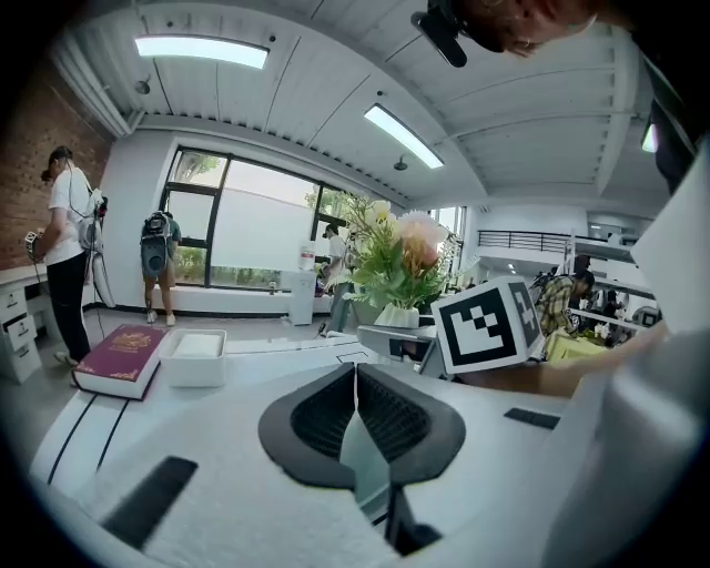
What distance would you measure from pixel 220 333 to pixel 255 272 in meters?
2.65

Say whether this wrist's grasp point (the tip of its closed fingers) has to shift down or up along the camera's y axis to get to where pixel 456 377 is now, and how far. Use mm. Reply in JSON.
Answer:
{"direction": "down", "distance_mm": 32}

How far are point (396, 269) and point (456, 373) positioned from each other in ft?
0.43

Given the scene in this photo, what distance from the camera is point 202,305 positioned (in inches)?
74.53

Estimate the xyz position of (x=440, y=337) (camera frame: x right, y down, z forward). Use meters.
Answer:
(0.075, 0.049, 0.133)

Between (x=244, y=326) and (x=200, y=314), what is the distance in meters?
0.72

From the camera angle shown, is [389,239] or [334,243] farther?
[334,243]

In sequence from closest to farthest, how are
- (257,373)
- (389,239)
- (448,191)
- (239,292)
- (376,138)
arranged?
1. (389,239)
2. (257,373)
3. (376,138)
4. (239,292)
5. (448,191)

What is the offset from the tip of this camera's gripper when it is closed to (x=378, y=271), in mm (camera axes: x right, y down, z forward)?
(23, -67, 106)

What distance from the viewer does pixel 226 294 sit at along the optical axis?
2.08 m

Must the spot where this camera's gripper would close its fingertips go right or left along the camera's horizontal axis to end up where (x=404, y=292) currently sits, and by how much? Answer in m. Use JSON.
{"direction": "right", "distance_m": 0.055}

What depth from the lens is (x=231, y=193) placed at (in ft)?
6.93

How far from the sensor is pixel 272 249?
8.745 ft

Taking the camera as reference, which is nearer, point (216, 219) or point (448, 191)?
point (216, 219)

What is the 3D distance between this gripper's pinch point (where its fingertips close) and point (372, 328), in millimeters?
97

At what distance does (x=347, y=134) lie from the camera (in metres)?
1.90

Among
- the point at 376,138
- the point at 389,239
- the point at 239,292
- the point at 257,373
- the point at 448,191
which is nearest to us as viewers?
the point at 389,239

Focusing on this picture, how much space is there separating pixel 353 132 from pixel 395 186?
5.519ft

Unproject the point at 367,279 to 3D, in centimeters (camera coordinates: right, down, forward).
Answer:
(1.7, -0.4, 22.9)

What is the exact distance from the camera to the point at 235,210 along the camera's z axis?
220.7 centimetres

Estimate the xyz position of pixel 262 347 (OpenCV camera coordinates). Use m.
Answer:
(-0.260, 0.186, 0.418)

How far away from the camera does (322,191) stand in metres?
2.94

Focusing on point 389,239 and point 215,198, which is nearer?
point 389,239

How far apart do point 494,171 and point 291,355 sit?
334.9 centimetres

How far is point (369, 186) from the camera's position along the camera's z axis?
3.08 meters

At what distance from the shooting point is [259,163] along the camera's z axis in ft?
7.26

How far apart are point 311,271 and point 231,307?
4.376ft
